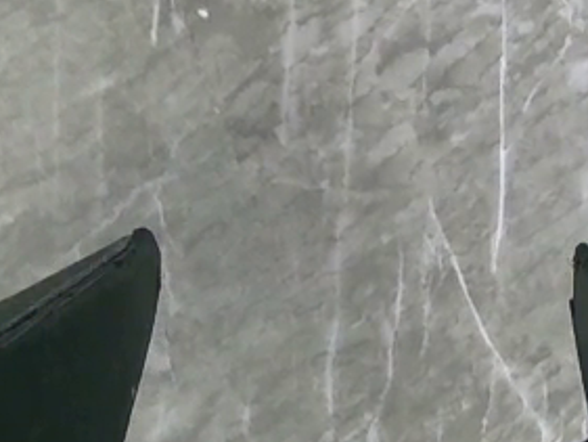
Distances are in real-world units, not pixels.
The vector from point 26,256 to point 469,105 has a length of 193 mm.
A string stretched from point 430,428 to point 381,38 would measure 175 mm.
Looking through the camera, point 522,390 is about 388 mm away.
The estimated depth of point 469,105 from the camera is 362 mm.
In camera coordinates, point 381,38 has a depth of 344 mm.
